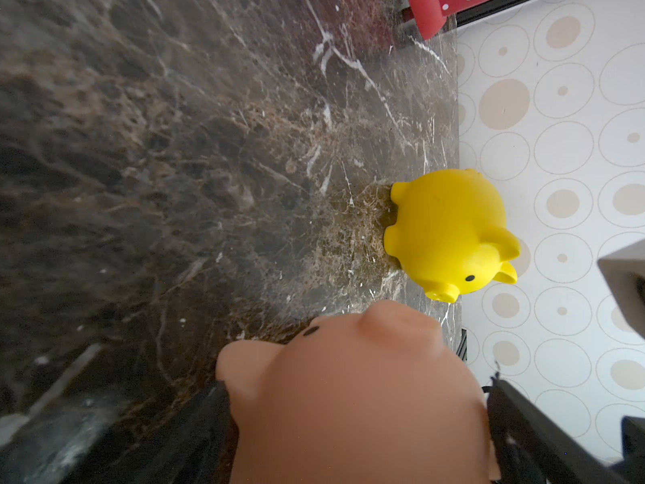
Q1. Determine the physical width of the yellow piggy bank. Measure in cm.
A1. I'd put it at 10.4 centimeters.

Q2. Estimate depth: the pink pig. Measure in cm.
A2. Depth: 7.7 centimeters.

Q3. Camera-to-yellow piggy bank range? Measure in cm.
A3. Approximately 22.1 centimeters.

